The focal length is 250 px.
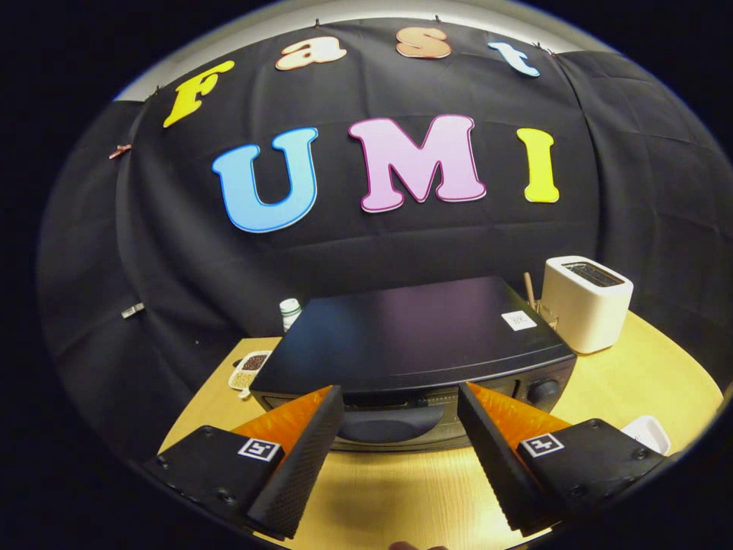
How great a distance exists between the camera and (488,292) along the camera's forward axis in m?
0.31

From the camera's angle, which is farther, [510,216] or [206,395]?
[510,216]

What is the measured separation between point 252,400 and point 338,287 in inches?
17.28

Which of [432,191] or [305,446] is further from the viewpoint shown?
[432,191]

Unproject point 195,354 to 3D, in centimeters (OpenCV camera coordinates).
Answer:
(-65.4, 31.8, 72.6)

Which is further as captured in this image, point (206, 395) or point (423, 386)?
point (206, 395)

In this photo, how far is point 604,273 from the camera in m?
0.34

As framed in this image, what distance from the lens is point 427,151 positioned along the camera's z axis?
61.9 centimetres

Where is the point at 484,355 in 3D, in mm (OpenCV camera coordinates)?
(105, 84, 197)

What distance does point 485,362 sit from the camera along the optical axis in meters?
0.19

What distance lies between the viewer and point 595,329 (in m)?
0.31

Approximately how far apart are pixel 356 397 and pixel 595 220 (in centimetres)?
111.3

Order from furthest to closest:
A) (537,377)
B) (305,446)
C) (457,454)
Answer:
(457,454)
(537,377)
(305,446)

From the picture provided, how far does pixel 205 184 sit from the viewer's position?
62.2cm

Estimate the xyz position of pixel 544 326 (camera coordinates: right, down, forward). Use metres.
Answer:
(0.183, 0.061, 0.208)

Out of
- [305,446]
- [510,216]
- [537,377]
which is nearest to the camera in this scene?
[305,446]

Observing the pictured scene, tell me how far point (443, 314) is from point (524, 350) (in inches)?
4.45

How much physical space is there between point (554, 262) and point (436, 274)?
35.3 centimetres

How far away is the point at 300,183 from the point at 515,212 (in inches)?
25.86

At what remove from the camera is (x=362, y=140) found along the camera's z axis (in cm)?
60.8

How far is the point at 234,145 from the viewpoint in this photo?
0.59m

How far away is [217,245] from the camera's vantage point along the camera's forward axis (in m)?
0.68

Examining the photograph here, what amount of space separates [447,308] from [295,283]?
1.769ft
